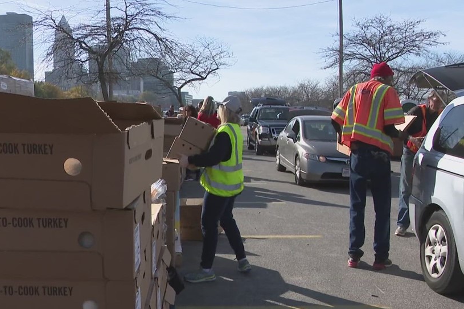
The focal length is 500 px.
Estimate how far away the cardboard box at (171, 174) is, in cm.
508.2
